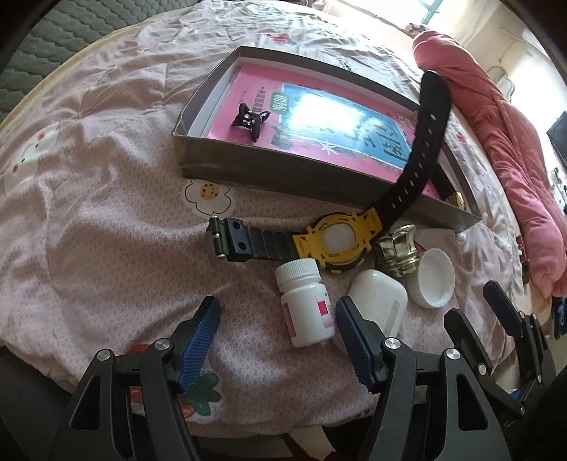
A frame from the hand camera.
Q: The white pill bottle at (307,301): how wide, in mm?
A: 26 mm.
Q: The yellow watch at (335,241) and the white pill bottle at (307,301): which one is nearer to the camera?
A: The white pill bottle.
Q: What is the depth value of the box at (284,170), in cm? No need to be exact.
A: 14 cm.
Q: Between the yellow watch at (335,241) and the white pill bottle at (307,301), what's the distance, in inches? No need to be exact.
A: 2 in.
